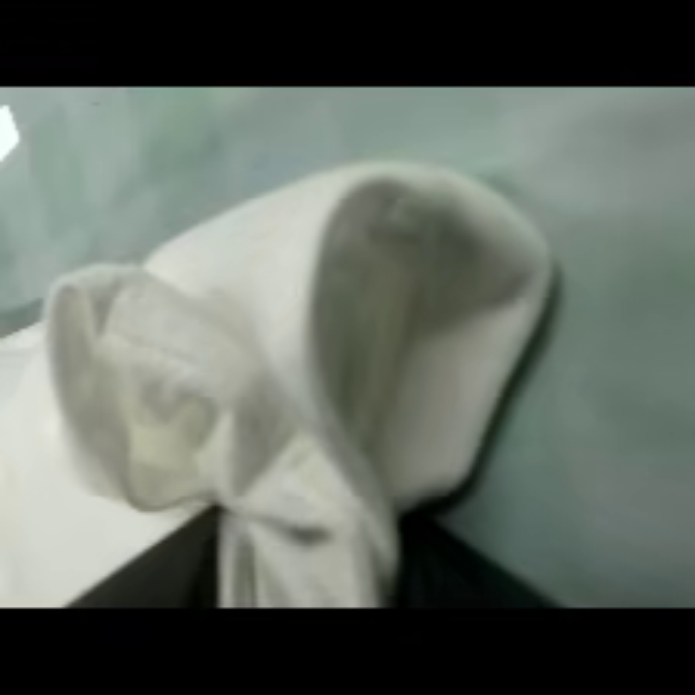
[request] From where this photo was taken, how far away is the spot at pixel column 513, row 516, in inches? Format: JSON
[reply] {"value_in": 5.5}
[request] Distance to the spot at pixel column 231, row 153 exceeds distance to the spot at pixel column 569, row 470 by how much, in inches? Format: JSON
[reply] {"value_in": 1.6}
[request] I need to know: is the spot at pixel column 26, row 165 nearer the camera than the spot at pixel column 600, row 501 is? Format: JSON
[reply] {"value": false}
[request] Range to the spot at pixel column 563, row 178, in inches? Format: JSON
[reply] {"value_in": 4.6}
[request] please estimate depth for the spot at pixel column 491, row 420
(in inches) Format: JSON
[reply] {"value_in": 5.3}
